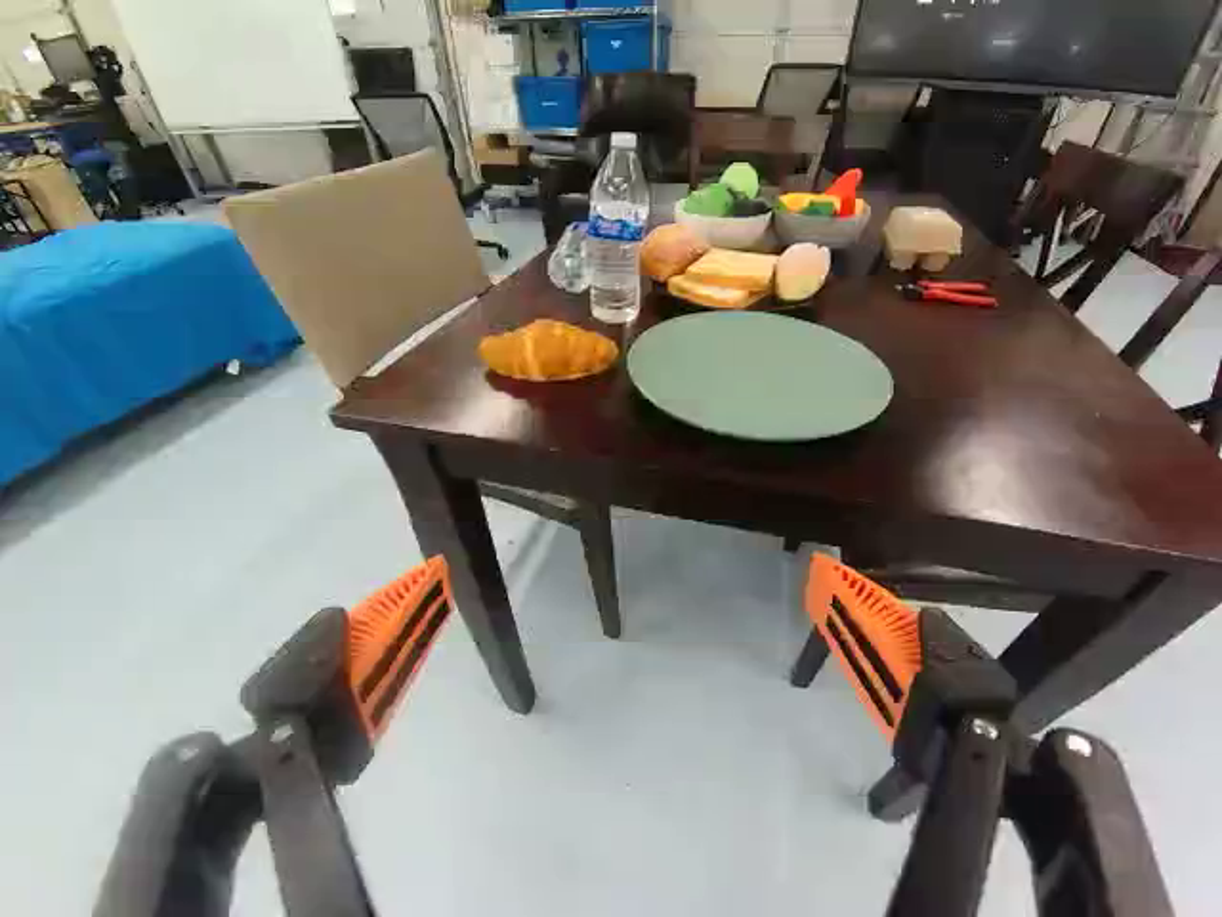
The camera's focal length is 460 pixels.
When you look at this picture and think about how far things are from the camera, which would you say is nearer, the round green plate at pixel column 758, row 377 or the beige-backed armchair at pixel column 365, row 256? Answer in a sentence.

Checking the round green plate at pixel column 758, row 377 against the beige-backed armchair at pixel column 365, row 256, the one with less depth is the round green plate.

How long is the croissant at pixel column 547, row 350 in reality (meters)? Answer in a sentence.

In the real world, the longest dimension of the croissant at pixel column 547, row 350 is about 0.15 m.

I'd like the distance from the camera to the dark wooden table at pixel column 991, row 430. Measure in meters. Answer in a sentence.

Looking through the camera, the dark wooden table at pixel column 991, row 430 is about 0.39 m away.

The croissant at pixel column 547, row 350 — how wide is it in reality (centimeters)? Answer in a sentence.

The breadth of the croissant at pixel column 547, row 350 is about 6 cm.

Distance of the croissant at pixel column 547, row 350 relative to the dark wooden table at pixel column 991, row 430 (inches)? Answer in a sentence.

The distance of the dark wooden table at pixel column 991, row 430 from the croissant at pixel column 547, row 350 is about 16 in.

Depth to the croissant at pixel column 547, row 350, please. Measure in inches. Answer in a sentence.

From where the picture was taken, the croissant at pixel column 547, row 350 is about 18 in away.

